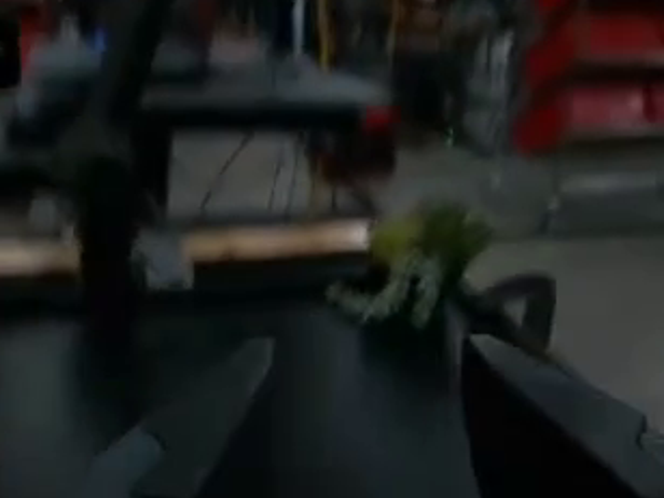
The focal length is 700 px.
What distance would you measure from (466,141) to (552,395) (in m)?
4.670

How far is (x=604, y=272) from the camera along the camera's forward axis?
9.627 ft

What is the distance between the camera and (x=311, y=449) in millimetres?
514

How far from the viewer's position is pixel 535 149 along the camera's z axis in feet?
11.320

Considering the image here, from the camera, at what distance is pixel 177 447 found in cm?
6.8

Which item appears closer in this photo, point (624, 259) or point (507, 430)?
point (507, 430)

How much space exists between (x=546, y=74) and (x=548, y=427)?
11.502 ft

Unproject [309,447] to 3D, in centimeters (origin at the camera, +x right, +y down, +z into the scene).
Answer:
(-1.7, 14.5, 51.4)

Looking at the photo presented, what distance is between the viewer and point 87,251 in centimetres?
67.7

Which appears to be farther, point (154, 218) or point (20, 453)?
point (154, 218)

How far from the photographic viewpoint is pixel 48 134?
3.294 feet

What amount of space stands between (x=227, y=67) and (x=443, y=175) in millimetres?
2846

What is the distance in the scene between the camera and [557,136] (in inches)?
131.35

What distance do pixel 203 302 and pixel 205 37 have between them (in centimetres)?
55.3

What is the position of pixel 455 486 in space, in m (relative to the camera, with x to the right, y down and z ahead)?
(0.085, 0.165, 0.492)

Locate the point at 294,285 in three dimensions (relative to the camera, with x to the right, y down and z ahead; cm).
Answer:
(-4.2, 3.9, 75.9)

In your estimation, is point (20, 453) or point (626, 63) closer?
point (20, 453)

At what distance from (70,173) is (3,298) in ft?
0.476

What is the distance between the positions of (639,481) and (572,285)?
113.80 inches

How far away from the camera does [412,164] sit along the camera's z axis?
411.7cm

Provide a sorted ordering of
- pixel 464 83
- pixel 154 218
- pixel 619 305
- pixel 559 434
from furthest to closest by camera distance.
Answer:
pixel 464 83 > pixel 619 305 > pixel 154 218 > pixel 559 434

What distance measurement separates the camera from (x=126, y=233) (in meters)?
0.677

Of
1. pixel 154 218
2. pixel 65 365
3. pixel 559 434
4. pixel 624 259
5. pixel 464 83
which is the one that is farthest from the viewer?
pixel 464 83
